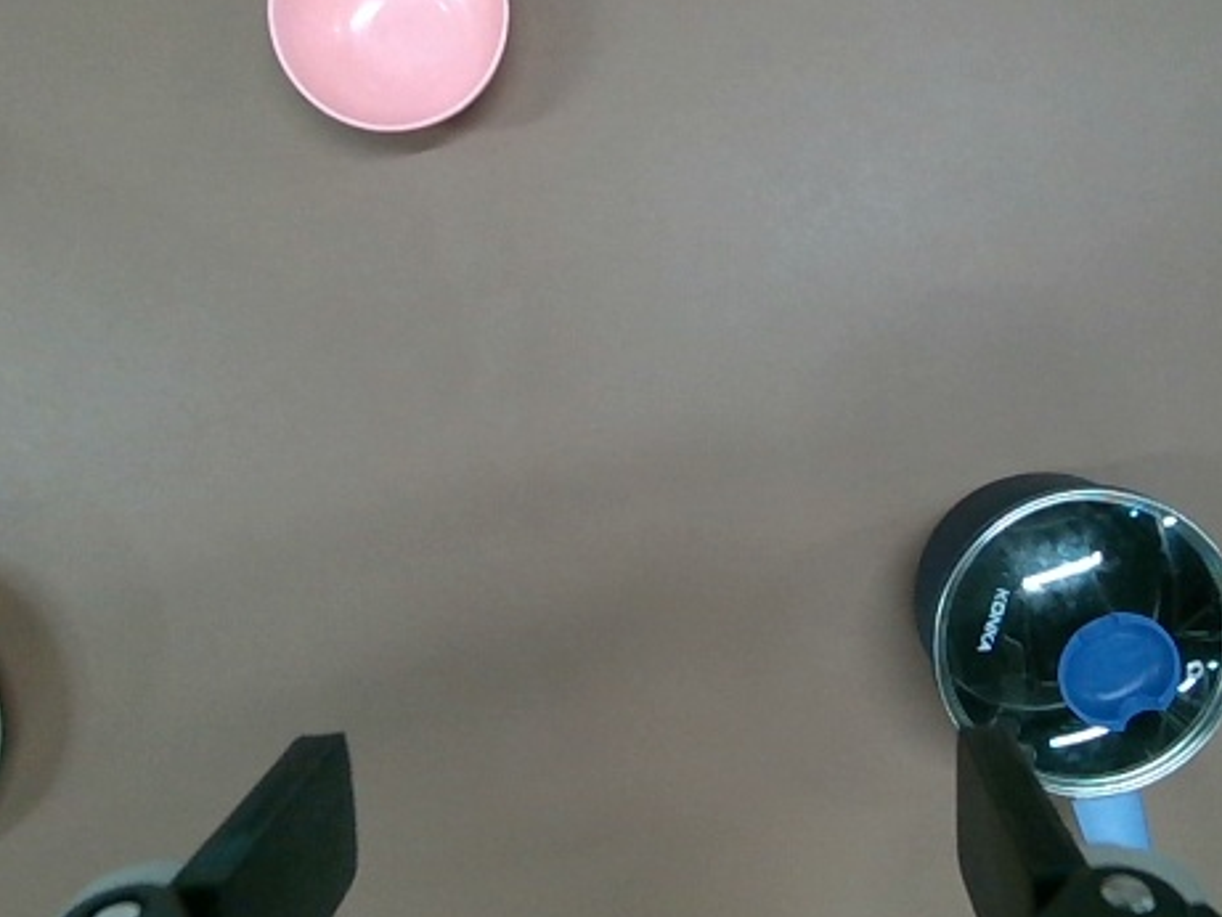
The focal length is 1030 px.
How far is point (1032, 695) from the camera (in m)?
0.554
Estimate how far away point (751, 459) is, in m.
0.642
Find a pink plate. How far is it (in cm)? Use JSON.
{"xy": [385, 6], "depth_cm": 61.6}
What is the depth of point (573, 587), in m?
0.649
